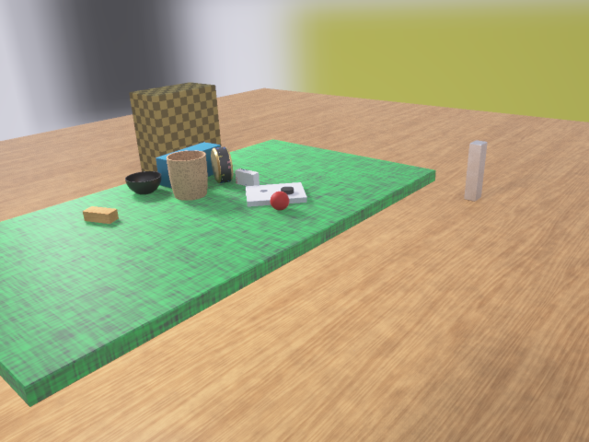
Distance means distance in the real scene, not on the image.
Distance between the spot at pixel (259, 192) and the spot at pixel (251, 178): 7.3 cm
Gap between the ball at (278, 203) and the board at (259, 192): 1.3 cm
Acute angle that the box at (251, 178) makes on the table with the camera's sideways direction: 39 degrees
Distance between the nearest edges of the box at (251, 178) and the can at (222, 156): 0.7 cm
